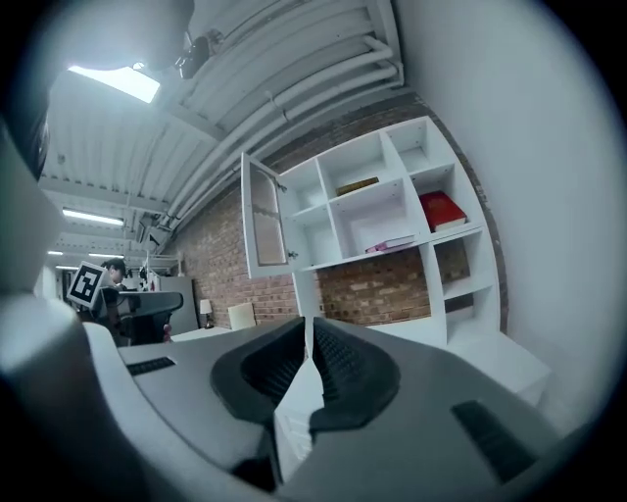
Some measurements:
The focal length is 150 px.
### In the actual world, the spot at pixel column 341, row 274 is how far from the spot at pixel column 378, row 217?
Approx. 45.1 centimetres

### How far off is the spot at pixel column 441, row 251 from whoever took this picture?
Approx. 73.3 centimetres

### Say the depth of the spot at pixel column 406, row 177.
Approx. 59.1 centimetres

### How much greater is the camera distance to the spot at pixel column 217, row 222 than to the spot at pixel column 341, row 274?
Approx. 76.2 centimetres

